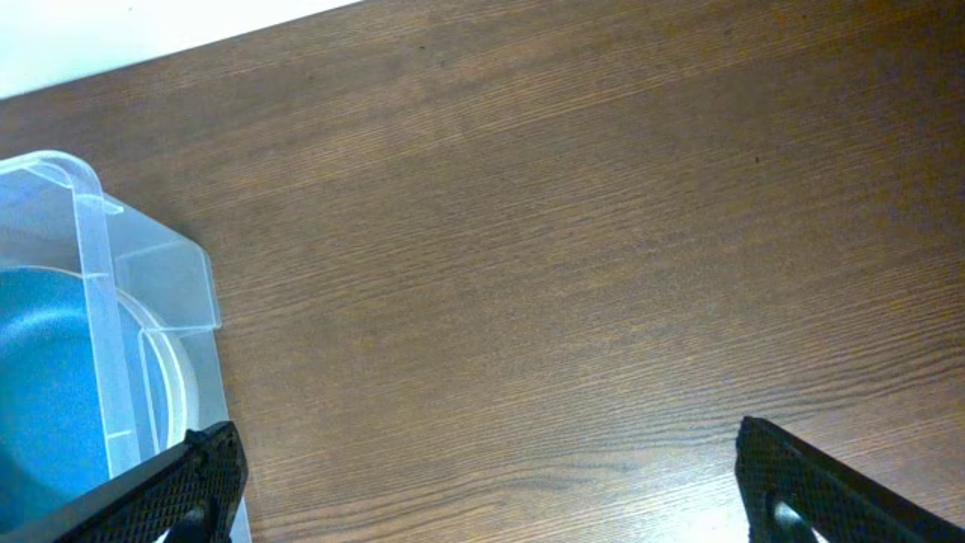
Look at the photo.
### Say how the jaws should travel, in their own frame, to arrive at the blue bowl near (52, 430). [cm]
left: 29.9, down: 17.2, forward: 18.8

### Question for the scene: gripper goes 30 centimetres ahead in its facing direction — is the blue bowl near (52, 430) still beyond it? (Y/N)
N.

